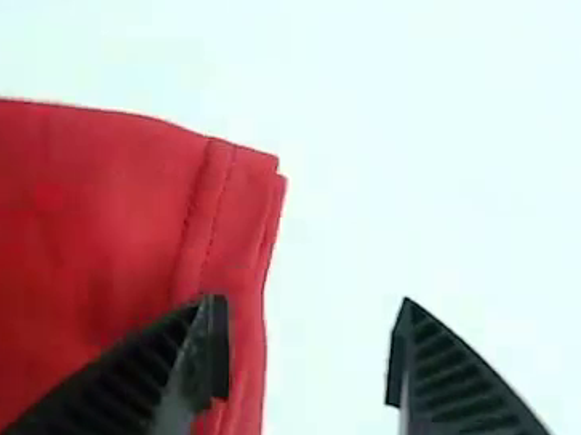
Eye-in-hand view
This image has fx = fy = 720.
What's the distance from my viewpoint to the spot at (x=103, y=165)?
Around 18.8 centimeters.
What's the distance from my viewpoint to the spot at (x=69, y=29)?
Around 24.9 centimeters.
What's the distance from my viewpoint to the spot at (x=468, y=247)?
Around 28.8 centimeters.
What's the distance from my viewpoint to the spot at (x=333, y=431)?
Around 23.8 centimeters.
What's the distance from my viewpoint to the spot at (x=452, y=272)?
Around 28.0 centimeters.
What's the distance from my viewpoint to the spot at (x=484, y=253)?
Around 29.0 centimeters.
